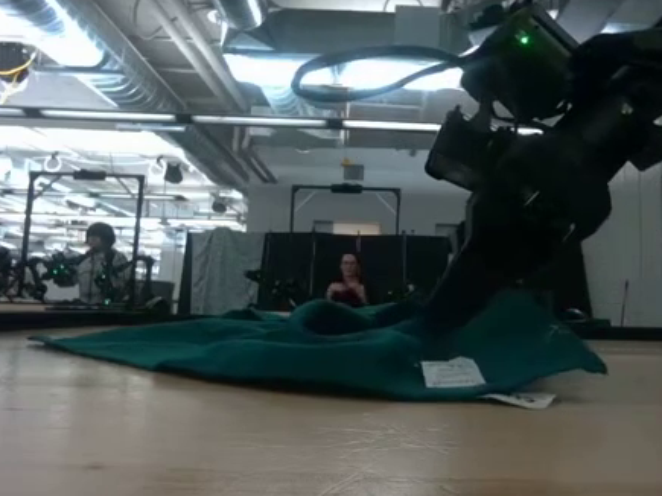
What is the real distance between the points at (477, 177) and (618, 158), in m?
0.10
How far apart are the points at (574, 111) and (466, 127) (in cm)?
9.1
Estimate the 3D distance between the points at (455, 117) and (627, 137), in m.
0.12
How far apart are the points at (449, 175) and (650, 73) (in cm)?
15.3
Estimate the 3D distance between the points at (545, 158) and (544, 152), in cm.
0.3
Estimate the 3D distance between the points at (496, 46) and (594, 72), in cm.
7.6
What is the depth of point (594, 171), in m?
0.33
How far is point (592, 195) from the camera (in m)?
0.25
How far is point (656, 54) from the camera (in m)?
0.33
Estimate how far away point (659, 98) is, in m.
0.35
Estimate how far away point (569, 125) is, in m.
0.34
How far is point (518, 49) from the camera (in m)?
0.34
